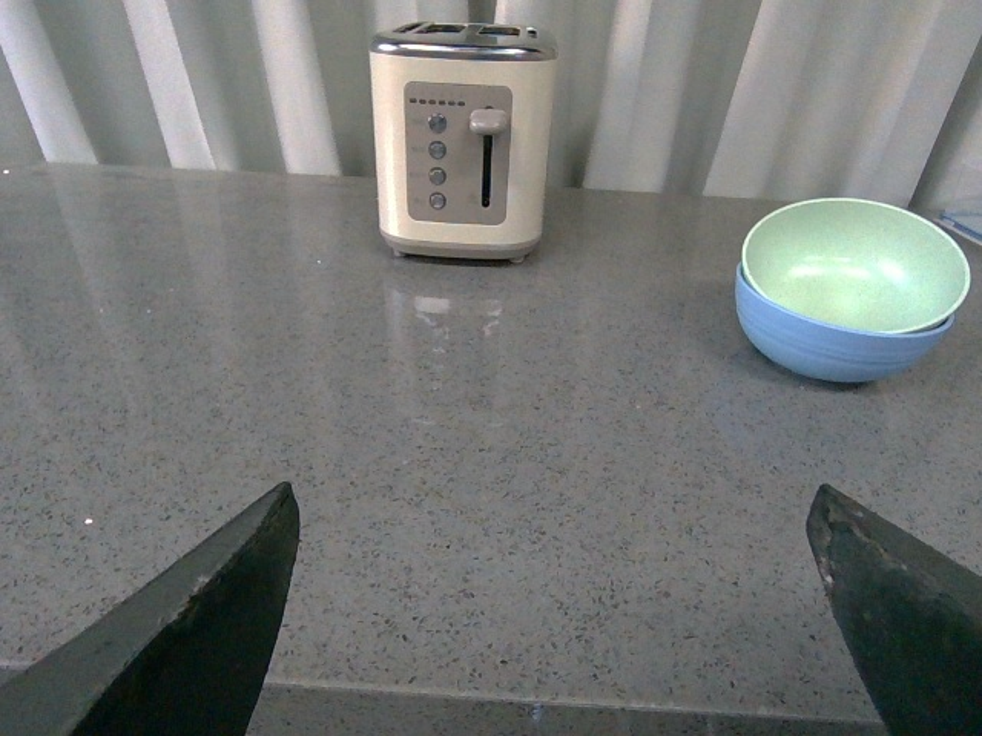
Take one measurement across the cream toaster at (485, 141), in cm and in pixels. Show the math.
Actual span: about 14.3 cm
Edge pixels: (374, 134), (549, 145)
Span in pixels = sqrt((549 - 374)^2 + (145 - 134)^2) = 175 px
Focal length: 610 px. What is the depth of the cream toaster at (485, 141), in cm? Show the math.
Depth = focal length * actual span / span in pixels = 610 * 14.3 / 175 = 49.8 cm
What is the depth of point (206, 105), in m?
0.75
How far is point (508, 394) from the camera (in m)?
0.39
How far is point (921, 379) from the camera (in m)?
0.42
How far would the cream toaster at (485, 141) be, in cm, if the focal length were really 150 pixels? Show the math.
Depth = focal length * actual span / span in pixels = 150 * 14.3 / 175 = 12.3 cm
